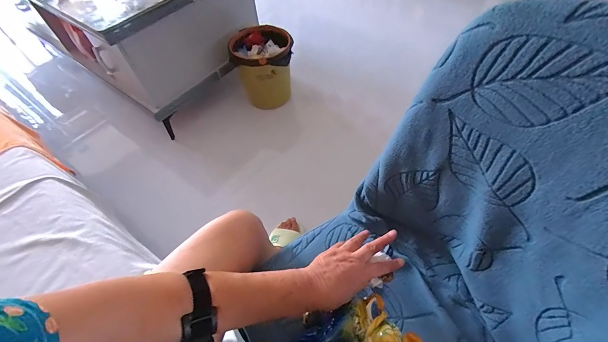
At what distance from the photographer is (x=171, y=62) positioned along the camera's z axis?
138.0cm

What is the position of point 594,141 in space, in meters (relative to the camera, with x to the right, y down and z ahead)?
(0.272, -0.027, 0.273)

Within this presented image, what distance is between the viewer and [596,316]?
0.321 meters

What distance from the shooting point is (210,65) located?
1.534 m

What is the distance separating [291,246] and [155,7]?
0.935m

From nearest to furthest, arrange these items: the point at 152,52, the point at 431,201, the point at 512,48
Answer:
1. the point at 512,48
2. the point at 431,201
3. the point at 152,52

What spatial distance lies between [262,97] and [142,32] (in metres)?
0.538

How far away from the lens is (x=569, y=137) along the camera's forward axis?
0.287 metres

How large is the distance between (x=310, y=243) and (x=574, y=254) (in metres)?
0.374

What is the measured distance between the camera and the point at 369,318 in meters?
0.403

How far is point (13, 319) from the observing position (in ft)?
0.675

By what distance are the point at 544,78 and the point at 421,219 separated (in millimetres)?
295

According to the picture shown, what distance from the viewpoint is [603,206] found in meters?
0.285

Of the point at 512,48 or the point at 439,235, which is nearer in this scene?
the point at 512,48

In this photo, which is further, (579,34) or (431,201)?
(431,201)

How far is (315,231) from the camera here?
0.579 meters

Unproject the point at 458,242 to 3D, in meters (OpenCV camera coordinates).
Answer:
(0.255, 0.118, 0.481)

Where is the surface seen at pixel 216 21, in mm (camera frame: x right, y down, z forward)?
(-386, -662, 1290)

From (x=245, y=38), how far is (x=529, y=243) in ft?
4.158

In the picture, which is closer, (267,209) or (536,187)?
(536,187)

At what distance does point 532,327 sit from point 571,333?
5.4 centimetres

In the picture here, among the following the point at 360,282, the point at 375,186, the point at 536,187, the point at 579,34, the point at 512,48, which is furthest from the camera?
the point at 375,186

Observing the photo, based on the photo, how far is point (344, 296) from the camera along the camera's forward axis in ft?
1.336
